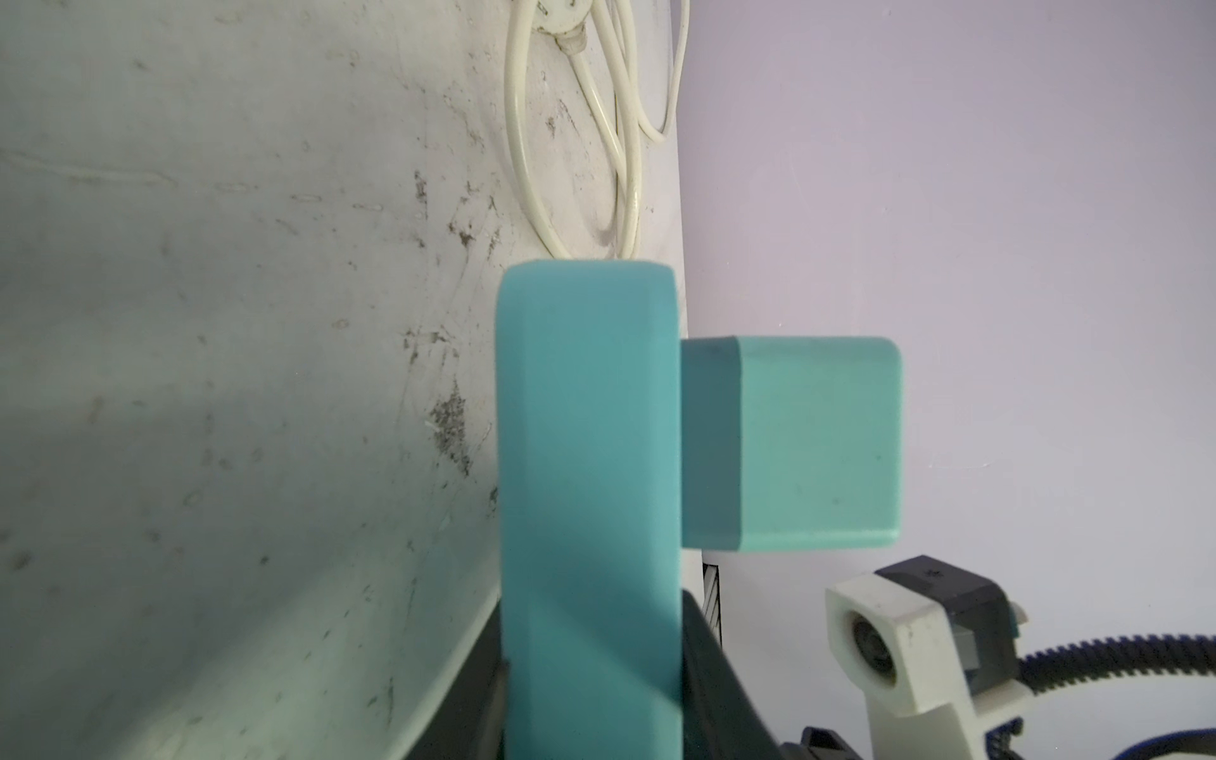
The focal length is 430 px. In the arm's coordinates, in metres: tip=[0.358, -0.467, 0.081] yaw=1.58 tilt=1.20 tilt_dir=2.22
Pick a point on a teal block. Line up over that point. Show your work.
Teal block: pixel (790, 441)
Spot straight below the gripper: (393, 580)
Error right in the image ≈ 0.000 m
Error up in the image ≈ 0.037 m
Image right, in the arm's axes = (cos(yaw), sin(yaw)) = (cos(1.58), sin(1.58)) = (-0.009, 1.000)
Image up, in the arm's axes = (-sin(yaw), cos(yaw)) = (-1.000, -0.009)
Move = error right × image right + error up × image up = 0.000 × (-0.009, 1.000) + 0.037 × (-1.000, -0.009) = (-0.037, 0.000) m
New position = tip + move = (0.358, -0.467) + (-0.037, 0.000) = (0.321, -0.467) m
Length of the move = √((-0.037)² + 0.000²) = 0.037 m
Lined up before moving (within 0.02 m)? 0.037 ≥ 0.02, so no
